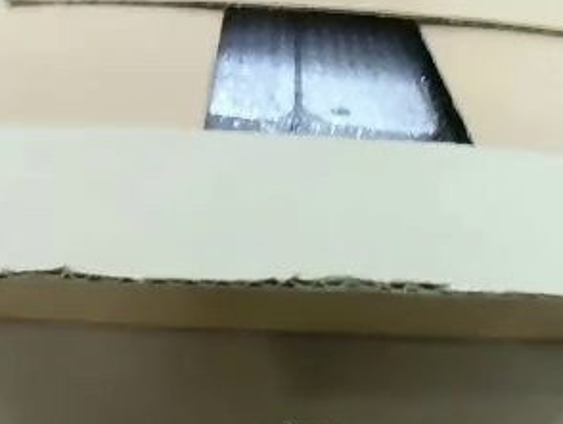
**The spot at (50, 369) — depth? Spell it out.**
twenty-nine centimetres

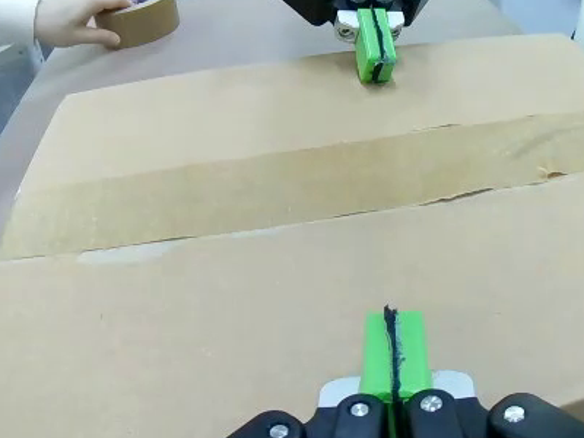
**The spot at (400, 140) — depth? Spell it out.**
twenty-four centimetres

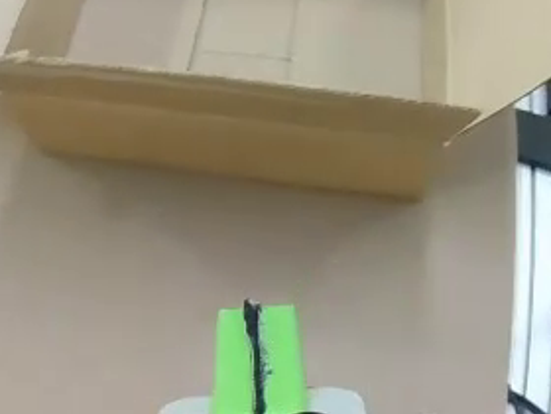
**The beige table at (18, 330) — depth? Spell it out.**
fifty-six centimetres

